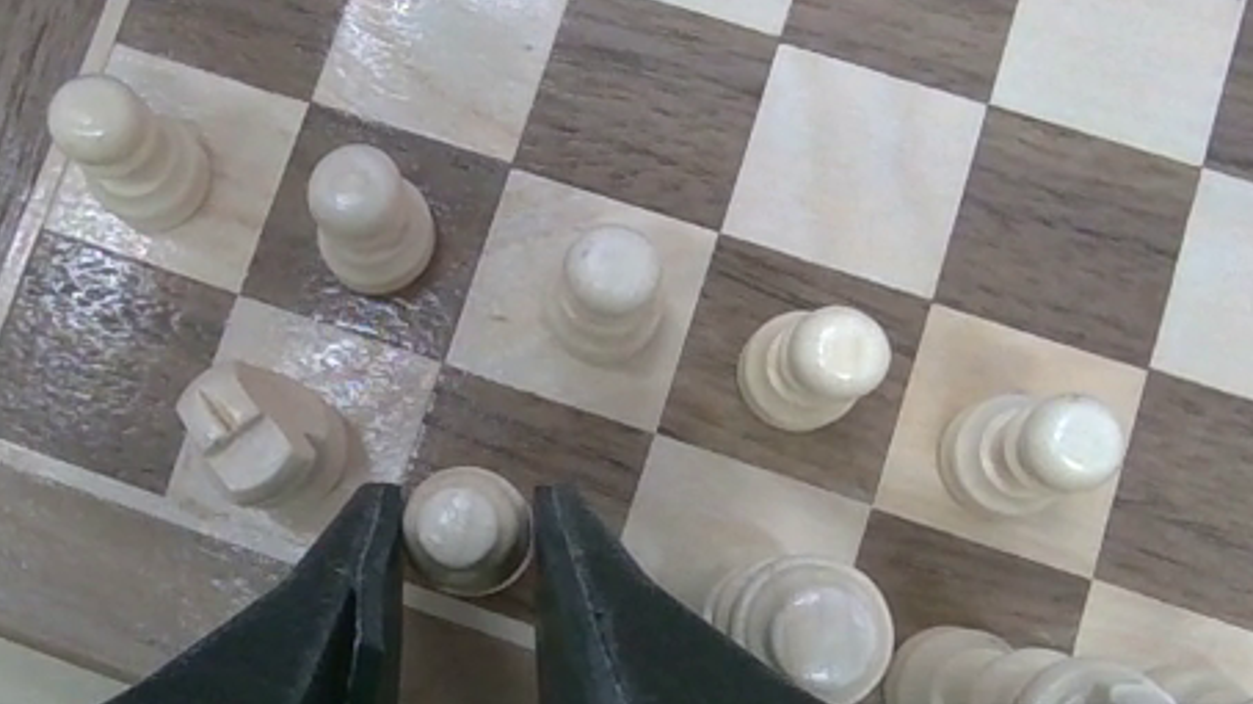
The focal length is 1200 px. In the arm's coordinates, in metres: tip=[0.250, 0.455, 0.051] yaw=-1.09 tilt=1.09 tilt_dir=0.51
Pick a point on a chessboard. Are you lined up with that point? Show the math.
Chessboard: at (1185, 189)
Going straight down, the gripper lands at: (467, 508)
Offset right in the image ≈ 0.099 m
Offset up in the image ≈ 0.045 m
Image right, in the arm's axes = (cos(yaw), sin(yaw)) = (cos(-1.09), sin(-1.09)) = (0.462, -0.887)
Image up, in the arm's axes = (-sin(yaw), cos(yaw)) = (0.887, 0.462)
Move = offset right × image right + offset up × image up = 0.099 × (0.462, -0.887) + 0.045 × (0.887, 0.462) = (0.086, -0.067) m
Goal = tip + move = (0.250, 0.455) + (0.086, -0.067) = (0.336, 0.388) m
Distance to move = √(0.086² + (-0.067)²) = 0.109 m
Lined up (within 0.02 m)? 0.109 ≥ 0.02, so no
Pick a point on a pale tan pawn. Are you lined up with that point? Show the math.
Pale tan pawn: at (144, 161)
Going straight down, the gripper lands at: (467, 508)
Offset right in the image ≈ -0.041 m
Offset up in the image ≈ 0.044 m
Image right, in the arm's axes = (cos(yaw), sin(yaw)) = (cos(-1.09), sin(-1.09)) = (0.462, -0.887)
Image up, in the arm's axes = (-sin(yaw), cos(yaw)) = (0.887, 0.462)
Move = offset right × image right + offset up × image up = -0.041 × (0.462, -0.887) + 0.044 × (0.887, 0.462) = (0.020, 0.057) m
Goal = tip + move = (0.250, 0.455) + (0.020, 0.057) = (0.270, 0.512) m
Distance to move = √(0.020² + 0.057²) = 0.060 m
Lined up (within 0.02 m)? 0.060 ≥ 0.02, so no
